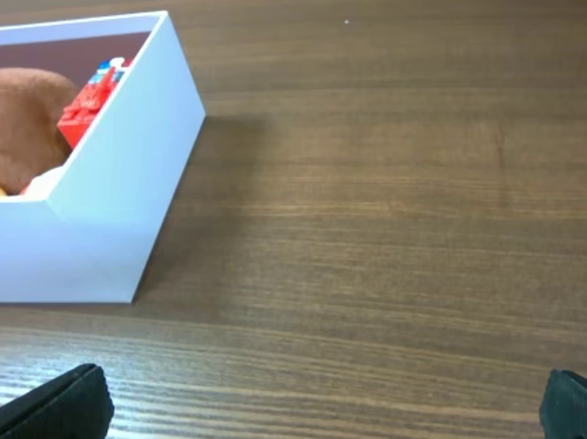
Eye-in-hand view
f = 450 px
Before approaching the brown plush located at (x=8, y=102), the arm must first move 20.4 centimetres to the left and 2.5 centimetres up.
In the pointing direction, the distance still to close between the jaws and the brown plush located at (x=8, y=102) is 21.7 centimetres.
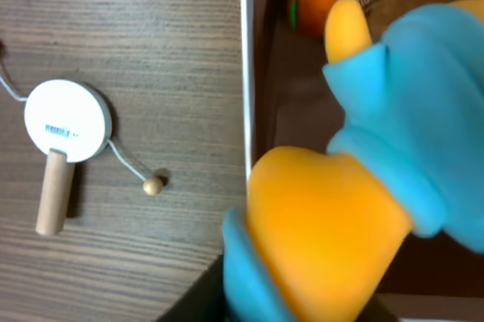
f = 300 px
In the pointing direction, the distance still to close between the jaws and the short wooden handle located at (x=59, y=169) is 9.3 centimetres.
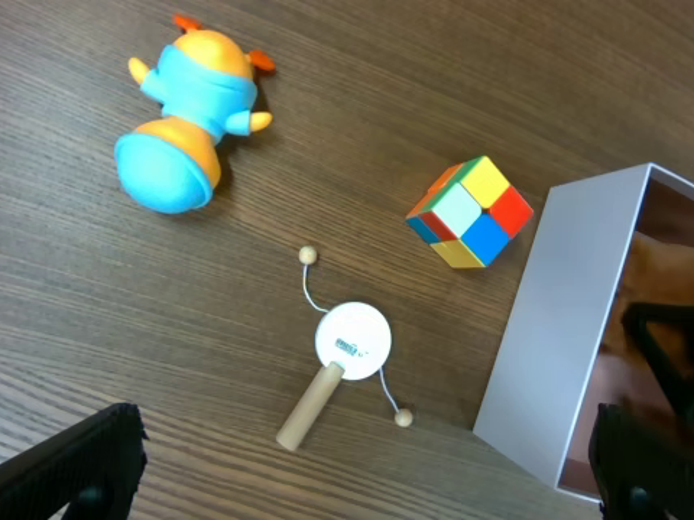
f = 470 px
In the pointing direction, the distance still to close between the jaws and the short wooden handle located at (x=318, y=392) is 15.5 centimetres.
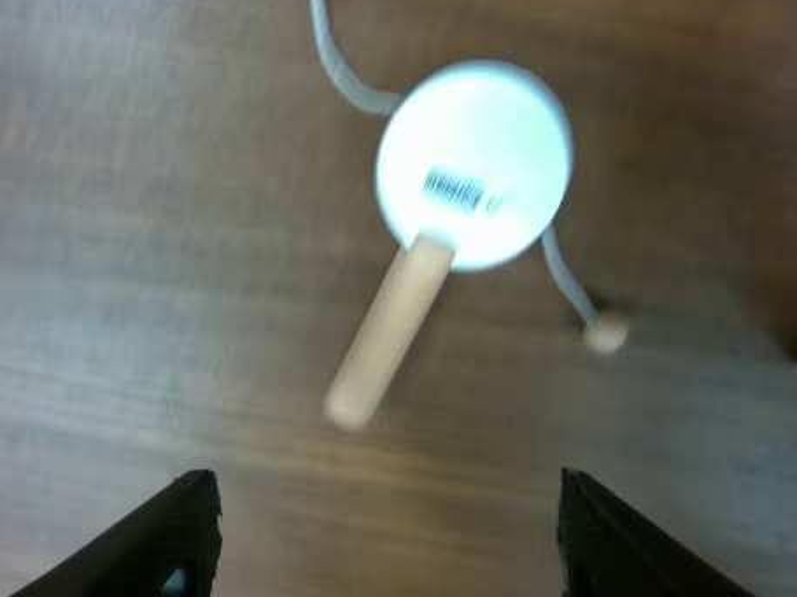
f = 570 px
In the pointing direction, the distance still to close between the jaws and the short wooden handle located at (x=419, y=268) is 6.8 centimetres.
